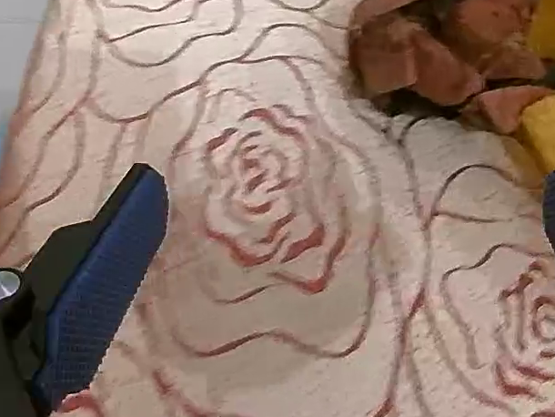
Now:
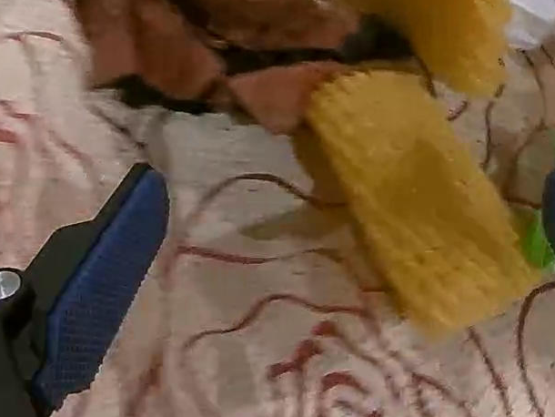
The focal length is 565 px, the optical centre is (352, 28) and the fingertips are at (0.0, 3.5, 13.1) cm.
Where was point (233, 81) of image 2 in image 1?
[482, 96]
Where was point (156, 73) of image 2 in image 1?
[428, 88]
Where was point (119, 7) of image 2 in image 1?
[407, 40]
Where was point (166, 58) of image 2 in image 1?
[438, 78]
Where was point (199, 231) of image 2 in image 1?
[446, 201]
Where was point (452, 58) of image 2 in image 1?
out of view
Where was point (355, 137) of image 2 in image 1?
[554, 138]
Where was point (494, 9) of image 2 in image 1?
out of view
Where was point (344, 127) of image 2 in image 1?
[548, 131]
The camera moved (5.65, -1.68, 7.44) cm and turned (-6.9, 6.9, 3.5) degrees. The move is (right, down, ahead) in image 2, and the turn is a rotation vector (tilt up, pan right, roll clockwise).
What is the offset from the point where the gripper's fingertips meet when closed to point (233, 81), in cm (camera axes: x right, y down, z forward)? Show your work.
Match in image 1: (482, 96)
Lens distortion: small
Corrected for the turn = (482, 96) rotated by (6.9, -6.9, -3.5) degrees = (413, 21)
Parallax in x = 413 - 233 = 180 px
Pixels from centre = 413 - 352 = 61 px
Depth = (focal length * move right - pixels from centre * move ahead) / parallax = (565 * 5.65 - 61 * 7.44) / 180 = (3192.25 - 453.84) / 180 = 2738.41 / 180 = 15.2 cm
Right of the camera = (x - centre x) * depth / focal length = (233 - 352) * 15.2 / 565 = -3.2 cm
Down from the camera = (y - centre y) * depth / focal length = (81 - 28) * 15.2 / 565 = 1.4 cm
Offset = (right, down, depth) - fingertips = (-3.2, 1.4, 15.2) - (0.0, 3.5, 13.1) = (-3.2, -2.1, 2.1) cm
Between the fingers? no
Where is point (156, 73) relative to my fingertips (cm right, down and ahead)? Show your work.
Match in image 1: (428, 88)
Lens distortion: small
Corrected for the turn = (428, 88) rotated by (6.9, -6.9, -3.5) degrees = (361, 17)
Parallax in x = 361 - 156 = 205 px
Pixels from centre = 361 - 352 = 9 px
Depth = (focal length * move right - pixels from centre * move ahead) / parallax = (565 * 5.65 - 9 * 7.44) / 205 = (3192.25 - 66.96) / 205 = 3125.29 / 205 = 15.2 cm
Right of the camera ~ -5.5 cm
Down from the camera ~ 1.3 cm
Offset = (right, down, depth) - fingertips = (-5.5, 1.3, 15.2) - (0.0, 3.5, 13.1) = (-5.5, -2.2, 2.1) cm
Between the fingers? no
